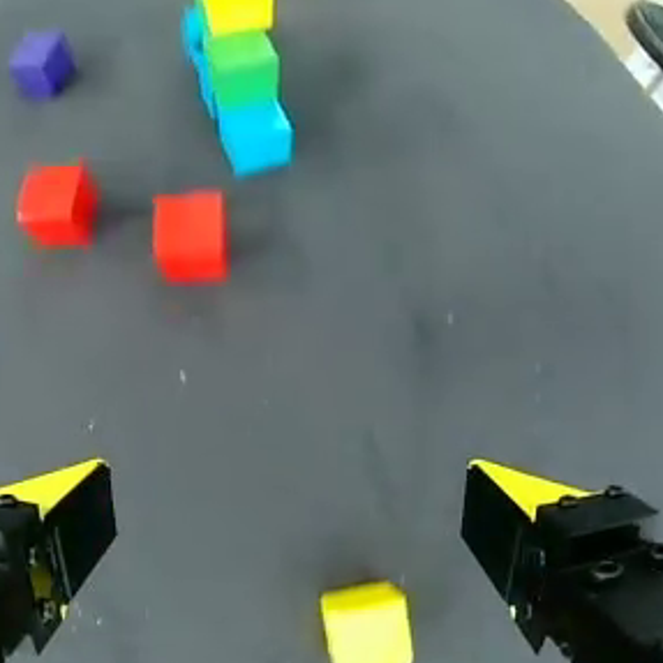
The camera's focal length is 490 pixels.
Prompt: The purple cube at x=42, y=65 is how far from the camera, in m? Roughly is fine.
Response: Close to 0.24 m.

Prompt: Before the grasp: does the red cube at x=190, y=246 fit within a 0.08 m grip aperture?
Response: yes

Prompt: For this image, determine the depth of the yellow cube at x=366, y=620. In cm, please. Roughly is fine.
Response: The depth is 15 cm.

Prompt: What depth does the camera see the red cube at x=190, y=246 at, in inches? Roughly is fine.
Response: About 8 in.

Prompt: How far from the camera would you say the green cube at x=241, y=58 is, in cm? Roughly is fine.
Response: It's roughly 20 cm from the lens.

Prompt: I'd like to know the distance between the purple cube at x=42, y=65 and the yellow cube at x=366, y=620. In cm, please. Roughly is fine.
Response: Around 33 cm.

